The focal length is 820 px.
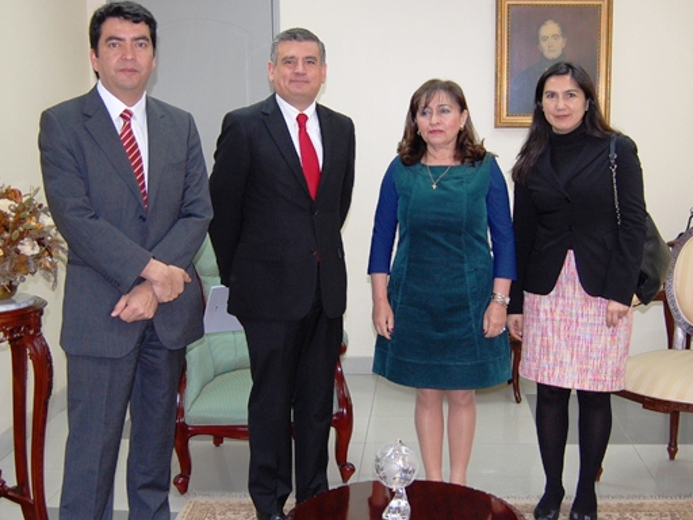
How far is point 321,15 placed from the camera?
15.0 feet

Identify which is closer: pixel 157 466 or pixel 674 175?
pixel 157 466

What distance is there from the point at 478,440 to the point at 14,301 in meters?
2.13

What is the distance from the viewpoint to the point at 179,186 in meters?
2.33

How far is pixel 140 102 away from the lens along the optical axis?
7.59 ft

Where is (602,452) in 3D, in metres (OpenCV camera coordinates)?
(0.87, 0.66, 2.80)

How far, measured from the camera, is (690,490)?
3.17 meters

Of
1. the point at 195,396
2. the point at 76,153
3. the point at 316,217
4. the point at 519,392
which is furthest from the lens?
the point at 519,392

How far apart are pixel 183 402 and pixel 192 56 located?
226 cm

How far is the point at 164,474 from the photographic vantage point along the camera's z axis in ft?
8.21

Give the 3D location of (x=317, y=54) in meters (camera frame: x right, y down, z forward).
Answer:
(-0.09, -0.63, 2.53)

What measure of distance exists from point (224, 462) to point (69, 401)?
51.8 inches

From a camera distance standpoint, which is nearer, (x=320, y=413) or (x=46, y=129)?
(x=46, y=129)

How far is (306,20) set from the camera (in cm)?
459

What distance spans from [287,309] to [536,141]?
39.0 inches

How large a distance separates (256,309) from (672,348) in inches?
78.2

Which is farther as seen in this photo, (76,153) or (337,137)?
(337,137)

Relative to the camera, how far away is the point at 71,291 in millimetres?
2247

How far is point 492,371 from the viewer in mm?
2691

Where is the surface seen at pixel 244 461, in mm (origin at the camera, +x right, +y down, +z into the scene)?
(-436, 858, 3499)

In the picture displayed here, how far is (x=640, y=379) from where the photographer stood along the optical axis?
3.12 m

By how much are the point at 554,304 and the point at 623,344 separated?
0.26 metres

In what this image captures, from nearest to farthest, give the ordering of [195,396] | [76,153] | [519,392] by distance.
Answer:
[76,153], [195,396], [519,392]
